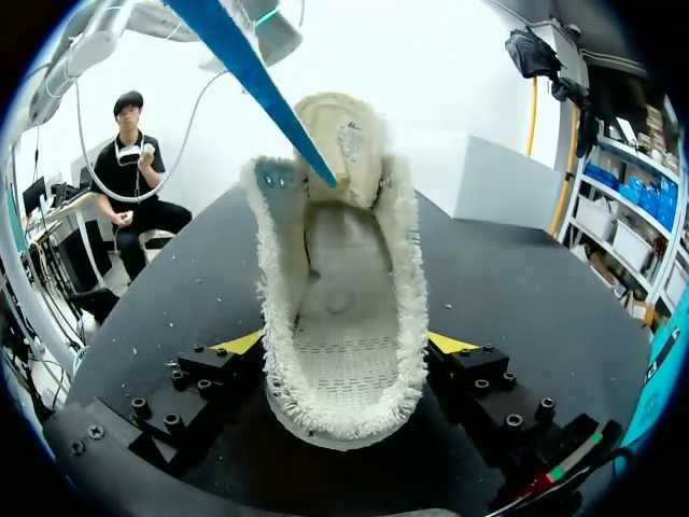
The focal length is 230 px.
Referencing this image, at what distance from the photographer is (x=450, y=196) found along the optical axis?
0.342 metres

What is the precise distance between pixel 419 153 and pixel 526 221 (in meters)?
0.275

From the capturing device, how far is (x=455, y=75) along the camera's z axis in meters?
1.069

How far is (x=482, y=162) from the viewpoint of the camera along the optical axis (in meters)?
0.291

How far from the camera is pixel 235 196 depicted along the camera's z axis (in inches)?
14.80

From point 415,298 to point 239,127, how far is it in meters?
1.601

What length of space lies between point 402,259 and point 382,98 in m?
1.493

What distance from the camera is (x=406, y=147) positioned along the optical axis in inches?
20.08

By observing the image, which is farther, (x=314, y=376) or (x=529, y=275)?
(x=529, y=275)

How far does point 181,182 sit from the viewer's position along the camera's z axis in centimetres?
136.6

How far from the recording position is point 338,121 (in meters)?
0.140

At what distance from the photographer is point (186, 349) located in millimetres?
109

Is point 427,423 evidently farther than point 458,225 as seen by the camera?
No

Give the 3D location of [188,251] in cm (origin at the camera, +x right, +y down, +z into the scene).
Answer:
(-17.1, -0.5, 20.7)

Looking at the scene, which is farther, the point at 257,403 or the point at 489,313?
the point at 489,313

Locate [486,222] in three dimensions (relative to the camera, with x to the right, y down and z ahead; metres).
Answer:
(0.248, -0.060, 0.345)

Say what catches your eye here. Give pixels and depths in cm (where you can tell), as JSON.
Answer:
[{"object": "insole", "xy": [253, 75]}, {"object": "shoe", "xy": [339, 312], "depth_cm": 13.6}]

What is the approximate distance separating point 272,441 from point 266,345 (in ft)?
0.173
